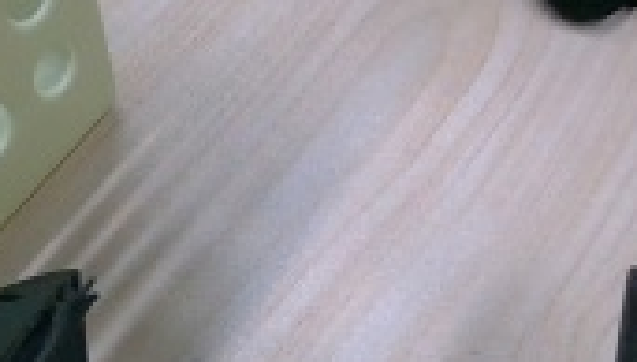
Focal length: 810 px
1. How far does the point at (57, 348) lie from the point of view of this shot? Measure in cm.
Approximately 7.9 cm.
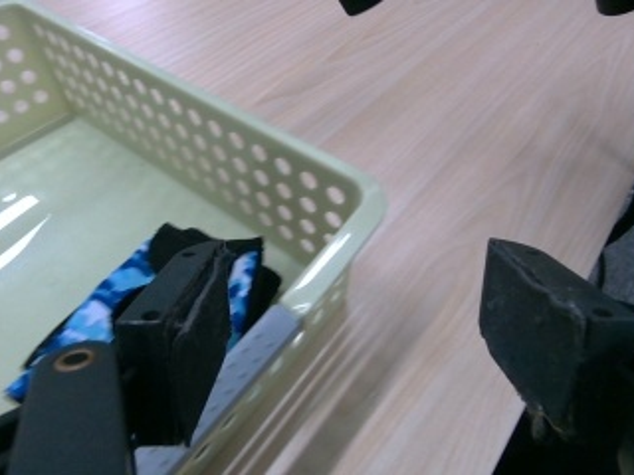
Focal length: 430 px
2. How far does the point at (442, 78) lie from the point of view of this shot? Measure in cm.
Approximately 36.9 cm.
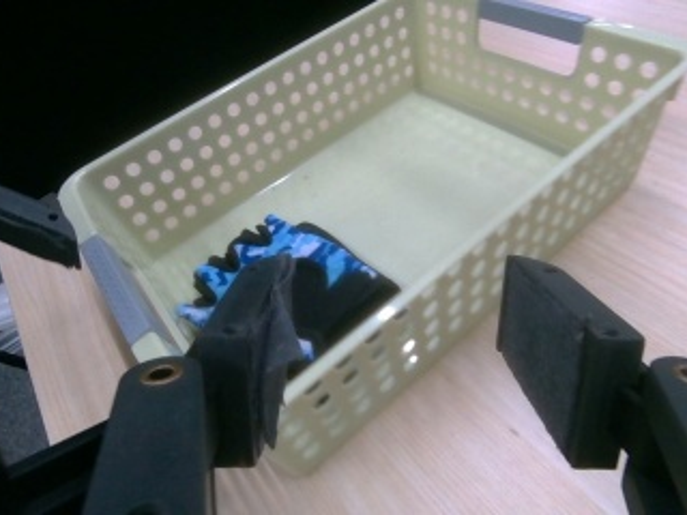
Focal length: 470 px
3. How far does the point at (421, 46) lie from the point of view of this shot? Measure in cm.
Approximately 37.5 cm.
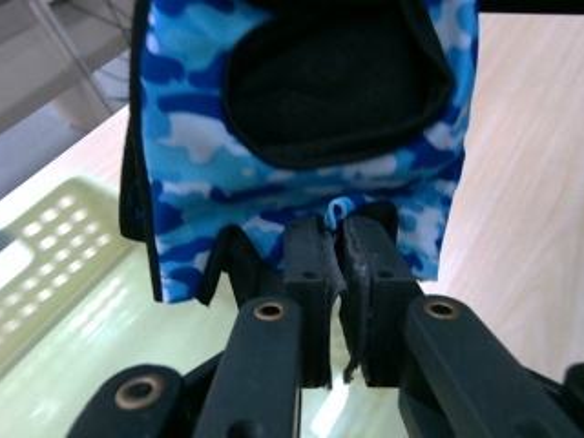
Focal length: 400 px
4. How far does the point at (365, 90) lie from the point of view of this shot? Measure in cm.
Approximately 9.8 cm.
